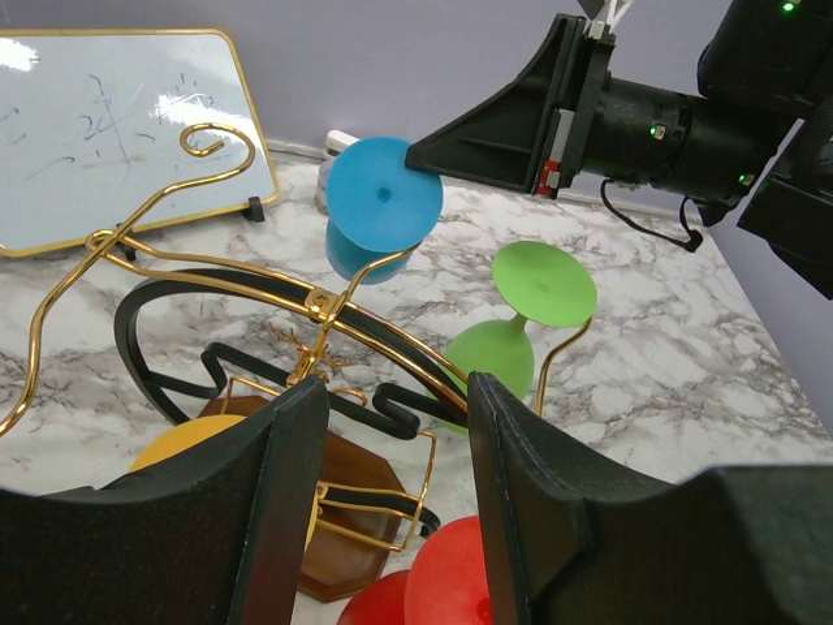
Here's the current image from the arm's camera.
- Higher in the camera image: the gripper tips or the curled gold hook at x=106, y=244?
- the curled gold hook at x=106, y=244
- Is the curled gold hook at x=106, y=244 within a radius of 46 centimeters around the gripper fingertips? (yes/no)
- yes
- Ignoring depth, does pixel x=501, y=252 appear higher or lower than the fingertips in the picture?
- higher
